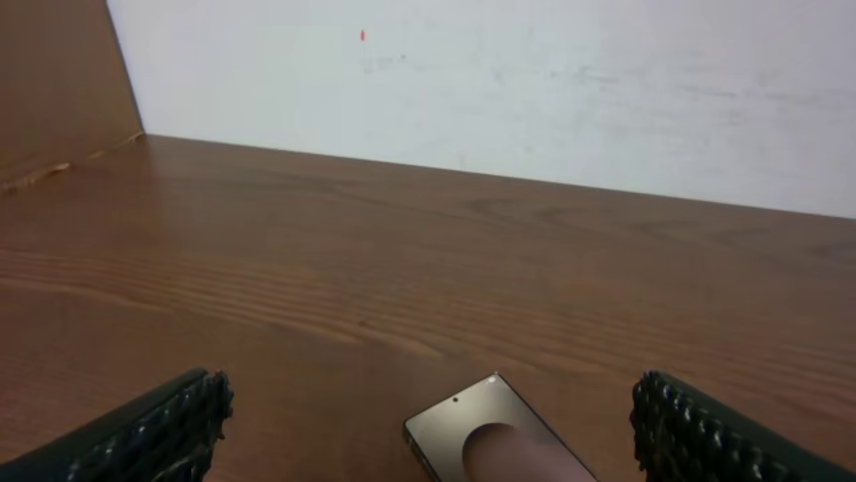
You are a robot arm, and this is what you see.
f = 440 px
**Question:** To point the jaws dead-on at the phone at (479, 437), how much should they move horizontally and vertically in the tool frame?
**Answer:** 0.029 metres to the right, 0.142 metres down

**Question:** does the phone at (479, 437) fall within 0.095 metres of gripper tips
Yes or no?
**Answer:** no

